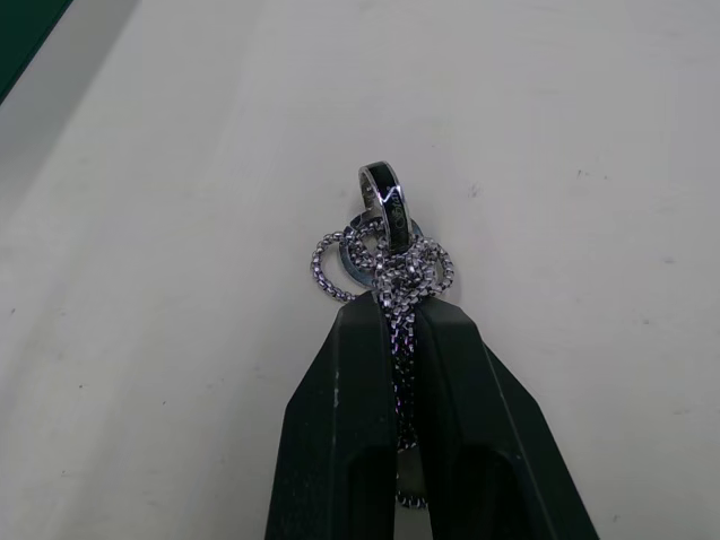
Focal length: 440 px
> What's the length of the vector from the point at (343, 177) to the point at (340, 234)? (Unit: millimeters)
20 millimetres
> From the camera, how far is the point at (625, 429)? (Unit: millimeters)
88 millimetres
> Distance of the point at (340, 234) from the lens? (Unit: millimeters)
109 millimetres
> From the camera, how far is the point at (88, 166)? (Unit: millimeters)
125 millimetres
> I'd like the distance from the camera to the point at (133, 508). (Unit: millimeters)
88 millimetres
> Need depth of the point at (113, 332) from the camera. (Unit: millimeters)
104 millimetres
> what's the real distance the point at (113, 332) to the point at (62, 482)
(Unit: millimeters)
32 millimetres
